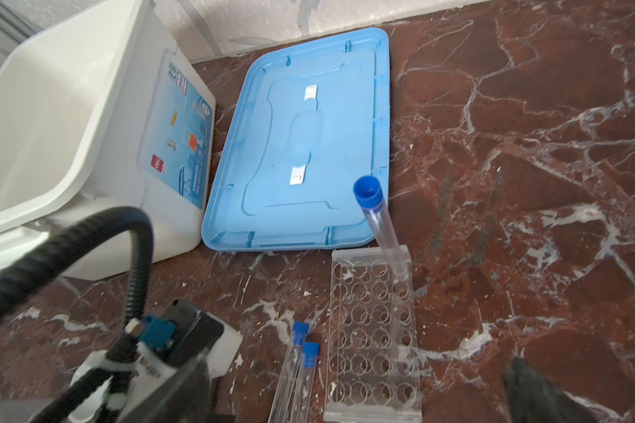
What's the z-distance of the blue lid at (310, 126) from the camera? Approx. 0.424 m.
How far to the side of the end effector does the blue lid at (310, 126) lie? Left 0.057 m.
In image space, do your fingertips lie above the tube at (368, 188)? No.
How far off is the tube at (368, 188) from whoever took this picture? Approx. 0.168 m.
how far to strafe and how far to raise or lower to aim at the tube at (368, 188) Right 0.011 m and up 0.019 m.
